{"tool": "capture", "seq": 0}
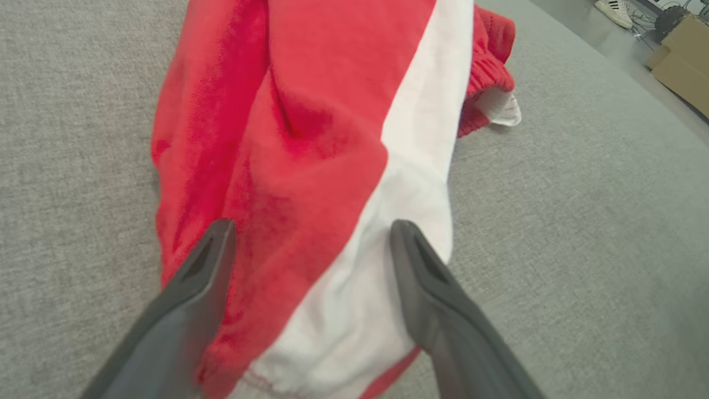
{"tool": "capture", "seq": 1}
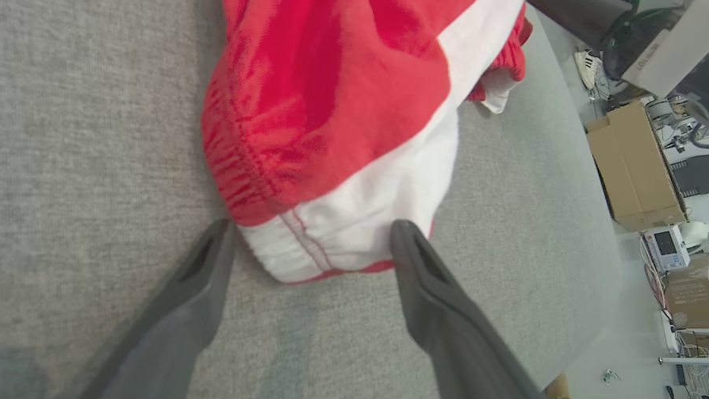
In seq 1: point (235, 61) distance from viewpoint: 3.8 in.
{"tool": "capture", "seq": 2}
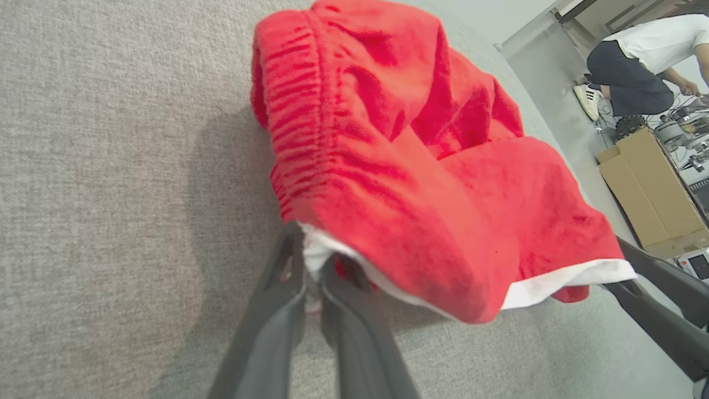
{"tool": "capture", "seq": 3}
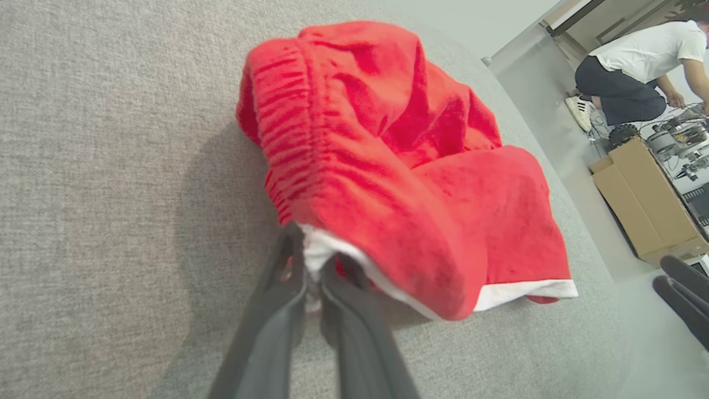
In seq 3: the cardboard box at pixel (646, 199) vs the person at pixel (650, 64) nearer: The cardboard box.
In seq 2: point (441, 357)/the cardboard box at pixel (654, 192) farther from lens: The cardboard box at pixel (654, 192).
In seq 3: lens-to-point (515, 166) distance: 10.0 in.
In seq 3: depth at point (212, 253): 5.8 in.
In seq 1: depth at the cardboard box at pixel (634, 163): 86.4 in.
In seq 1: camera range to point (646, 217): 87.1 in.
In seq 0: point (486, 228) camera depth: 7.1 in.
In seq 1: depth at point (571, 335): 12.7 in.
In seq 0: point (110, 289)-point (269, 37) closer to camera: Point (110, 289).
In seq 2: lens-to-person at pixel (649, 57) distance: 105.5 in.
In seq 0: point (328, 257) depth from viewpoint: 3.5 in.
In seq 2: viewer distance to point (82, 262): 4.1 in.
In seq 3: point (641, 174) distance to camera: 86.9 in.
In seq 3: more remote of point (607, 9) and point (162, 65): Point (607, 9).
